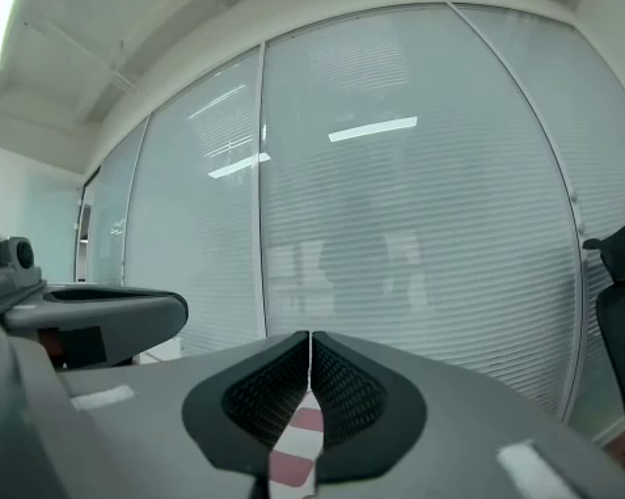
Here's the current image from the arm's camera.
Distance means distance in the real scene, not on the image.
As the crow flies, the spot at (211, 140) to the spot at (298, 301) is 79.1 cm.
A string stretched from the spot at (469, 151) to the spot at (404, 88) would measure 31.1 cm.
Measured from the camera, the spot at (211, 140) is 76.8 cm away.
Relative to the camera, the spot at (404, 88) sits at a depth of 51.4 cm.
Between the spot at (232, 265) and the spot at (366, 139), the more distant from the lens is the spot at (232, 265).
